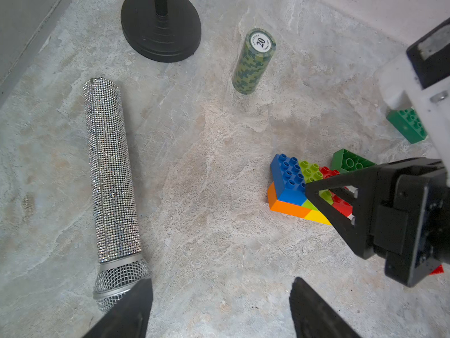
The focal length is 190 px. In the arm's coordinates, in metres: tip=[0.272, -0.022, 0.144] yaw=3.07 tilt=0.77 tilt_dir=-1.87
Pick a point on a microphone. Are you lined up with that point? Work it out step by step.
Microphone: pixel (110, 176)
Going straight down, the gripper lands at: (197, 255)
Offset right in the image ≈ -0.092 m
Offset up in the image ≈ 0.075 m
Image right, in the arm's axes = (cos(yaw), sin(yaw)) = (cos(3.07), sin(3.07)) = (-0.997, 0.072)
Image up, in the arm's axes = (-sin(yaw), cos(yaw)) = (-0.072, -0.997)
Move = offset right × image right + offset up × image up = -0.092 × (-0.997, 0.072) + 0.075 × (-0.072, -0.997) = (0.086, -0.081) m
New position = tip + move = (0.272, -0.022) + (0.086, -0.081) = (0.358, -0.103) m
Length of the move = √(0.086² + (-0.081)²) = 0.118 m
Lined up (within 0.02 m)? 0.118 ≥ 0.02, so no
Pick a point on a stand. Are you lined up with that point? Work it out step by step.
Stand: pixel (160, 31)
Going straight down, the gripper lands at: (197, 255)
Offset right in the image ≈ -0.063 m
Offset up in the image ≈ 0.275 m
Image right, in the arm's axes = (cos(yaw), sin(yaw)) = (cos(3.07), sin(3.07)) = (-0.997, 0.072)
Image up, in the arm's axes = (-sin(yaw), cos(yaw)) = (-0.072, -0.997)
Move = offset right × image right + offset up × image up = -0.063 × (-0.997, 0.072) + 0.275 × (-0.072, -0.997) = (0.043, -0.279) m
New position = tip + move = (0.272, -0.022) + (0.043, -0.279) = (0.315, -0.301) m
Length of the move = √(0.043² + (-0.279)²) = 0.282 m
Lined up (within 0.02 m)? 0.282 ≥ 0.02, so no
